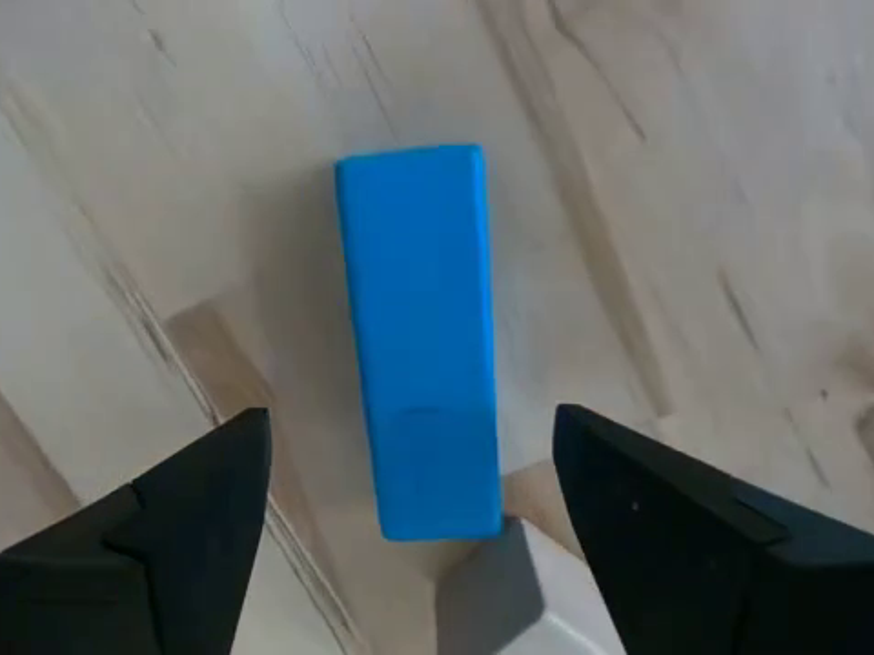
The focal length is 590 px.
Q: To line the hand up with the blue bar block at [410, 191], how far left or right, and how far up or down (centimeters)? Leave out the unit. Use signs: + is left and down.
A: 0.3, -4.3
